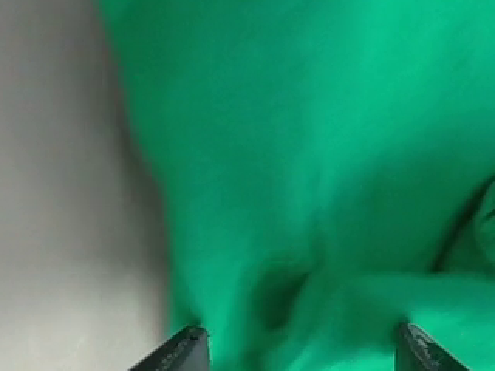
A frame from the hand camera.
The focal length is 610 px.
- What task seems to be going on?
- Handling or folding fabric
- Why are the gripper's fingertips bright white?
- The gripper's fingertips are actually black, not white.
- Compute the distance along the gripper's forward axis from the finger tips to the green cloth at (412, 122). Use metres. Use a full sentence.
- Along where the gripper points, the separation between its tips and the green cloth at (412, 122) is 0.053 m.
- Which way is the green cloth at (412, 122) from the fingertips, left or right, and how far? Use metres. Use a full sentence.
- With respect to the gripper tips, the lateral displacement of the green cloth at (412, 122) is 0.030 m to the right.
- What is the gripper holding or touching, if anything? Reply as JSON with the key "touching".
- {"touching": "green cloth"}
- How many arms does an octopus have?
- An octopus has eight arms.
